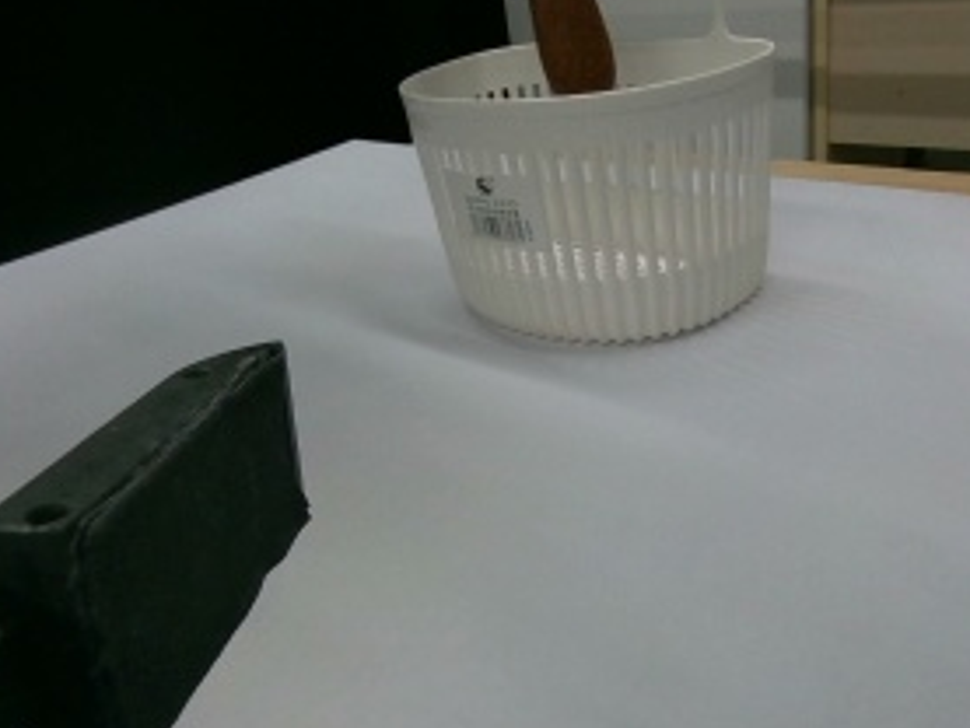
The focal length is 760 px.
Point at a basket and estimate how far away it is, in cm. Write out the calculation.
Pixel: (597, 190)
Edge pixels: (429, 182), (769, 86)
Size in pixels = √((769 - 429)² + (182 - 86)²) = 353 px
Real size ≈ 14.0 cm
Distance from the camera = focal length × real size / size in pixels = 760 × 14.0 / 353 = 30.1 cm
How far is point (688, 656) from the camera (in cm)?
17.6
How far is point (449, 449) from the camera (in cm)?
26.0
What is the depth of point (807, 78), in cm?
145.4
